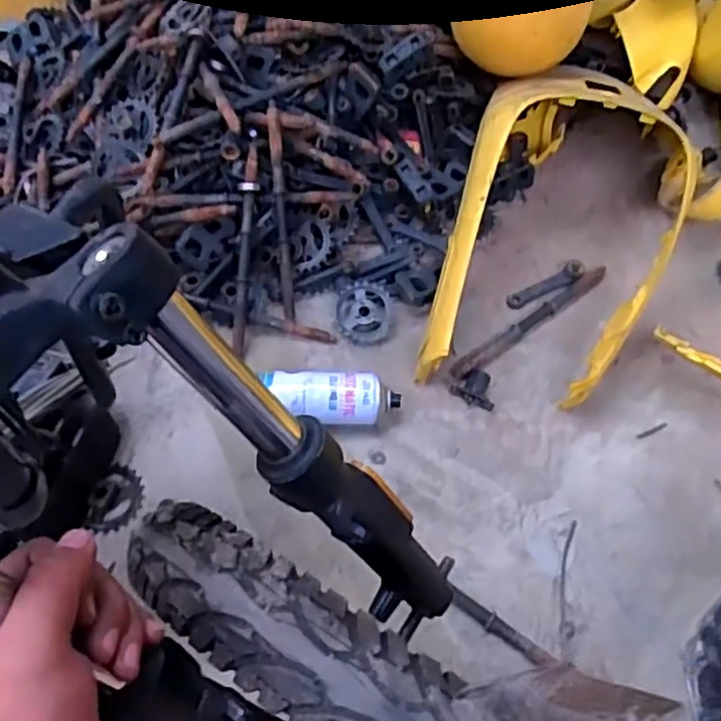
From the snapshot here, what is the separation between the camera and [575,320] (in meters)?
1.059

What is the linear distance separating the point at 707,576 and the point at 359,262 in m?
0.617

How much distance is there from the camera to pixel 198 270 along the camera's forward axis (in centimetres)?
104.8

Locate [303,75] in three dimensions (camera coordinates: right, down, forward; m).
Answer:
(-0.083, -0.413, 1.054)

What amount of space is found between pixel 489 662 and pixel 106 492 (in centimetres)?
49.5

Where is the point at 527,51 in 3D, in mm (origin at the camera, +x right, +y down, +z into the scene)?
(250, -461, 1084)

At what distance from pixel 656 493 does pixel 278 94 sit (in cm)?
75.4

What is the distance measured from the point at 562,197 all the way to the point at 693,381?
0.376 meters

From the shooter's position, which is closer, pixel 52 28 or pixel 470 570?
pixel 470 570

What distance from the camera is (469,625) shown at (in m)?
0.827

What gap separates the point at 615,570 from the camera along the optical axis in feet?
2.845

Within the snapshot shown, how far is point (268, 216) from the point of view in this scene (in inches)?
40.32

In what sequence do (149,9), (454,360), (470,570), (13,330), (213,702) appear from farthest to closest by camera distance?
(149,9)
(454,360)
(470,570)
(213,702)
(13,330)

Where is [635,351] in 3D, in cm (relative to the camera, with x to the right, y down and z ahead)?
(38.4, -1.3, 101.7)

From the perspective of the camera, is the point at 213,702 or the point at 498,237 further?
the point at 498,237

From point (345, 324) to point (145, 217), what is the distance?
1.041 feet

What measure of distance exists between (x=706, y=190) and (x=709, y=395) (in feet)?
1.050

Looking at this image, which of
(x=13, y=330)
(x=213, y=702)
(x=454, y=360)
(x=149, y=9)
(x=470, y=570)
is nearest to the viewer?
(x=13, y=330)

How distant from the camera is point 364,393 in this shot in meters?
0.915

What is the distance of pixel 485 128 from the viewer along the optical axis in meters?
1.040

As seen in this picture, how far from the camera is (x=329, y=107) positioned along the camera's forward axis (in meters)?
1.068

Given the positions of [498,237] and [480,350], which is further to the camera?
[498,237]

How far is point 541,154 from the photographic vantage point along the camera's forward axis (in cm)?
119.2
